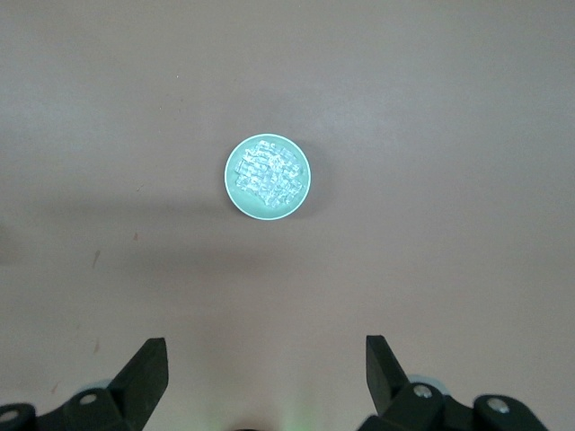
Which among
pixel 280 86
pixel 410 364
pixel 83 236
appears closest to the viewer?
pixel 280 86

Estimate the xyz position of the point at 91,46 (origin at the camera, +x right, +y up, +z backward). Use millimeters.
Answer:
(-321, 277, -558)

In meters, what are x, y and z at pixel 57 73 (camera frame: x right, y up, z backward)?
(-0.382, 0.236, -0.565)

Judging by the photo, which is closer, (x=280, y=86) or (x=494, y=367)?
(x=280, y=86)

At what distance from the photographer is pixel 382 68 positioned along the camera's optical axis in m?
0.563

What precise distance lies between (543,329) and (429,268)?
0.834 feet

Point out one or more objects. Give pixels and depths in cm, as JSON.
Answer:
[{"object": "bowl", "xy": [269, 175], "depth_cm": 56.8}]

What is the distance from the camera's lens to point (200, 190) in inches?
23.64

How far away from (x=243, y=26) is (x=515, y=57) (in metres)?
0.443

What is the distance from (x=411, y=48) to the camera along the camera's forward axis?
557 millimetres

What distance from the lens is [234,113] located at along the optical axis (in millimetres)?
577

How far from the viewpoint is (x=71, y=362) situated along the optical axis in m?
0.662

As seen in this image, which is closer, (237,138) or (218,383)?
(237,138)

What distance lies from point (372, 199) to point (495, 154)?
0.221 m

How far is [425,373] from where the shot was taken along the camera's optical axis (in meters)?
0.665

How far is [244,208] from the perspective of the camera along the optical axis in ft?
1.839

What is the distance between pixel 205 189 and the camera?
60.0 centimetres

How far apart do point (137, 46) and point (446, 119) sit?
52.0cm
